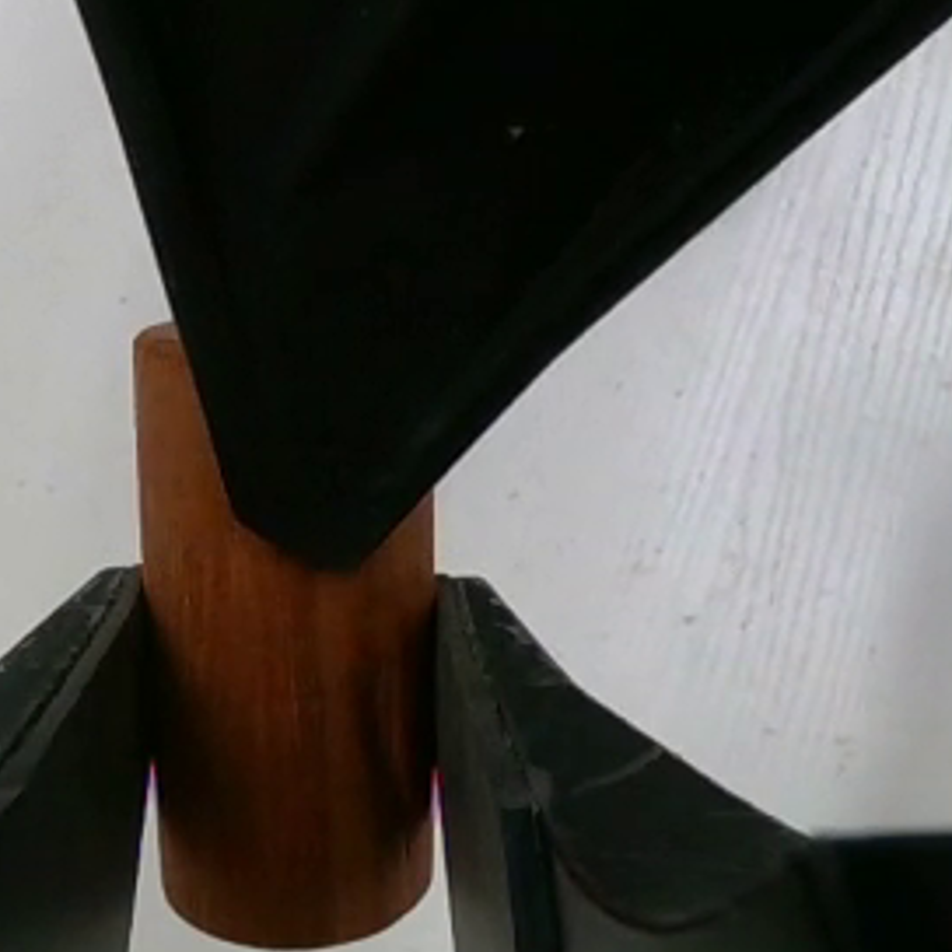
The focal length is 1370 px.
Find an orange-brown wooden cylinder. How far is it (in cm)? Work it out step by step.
Pixel: (281, 719)
Endpoints: (158, 642), (424, 630)
Span in the image = sqrt((424 - 158)^2 + (642 - 630)^2) = 266 px
Actual span ≈ 2.6 cm
Depth = focal length * actual span / span in the image = 1370 * 2.6 / 266 = 13.4 cm
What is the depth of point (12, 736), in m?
0.10
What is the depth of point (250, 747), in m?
0.13
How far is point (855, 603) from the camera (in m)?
0.36
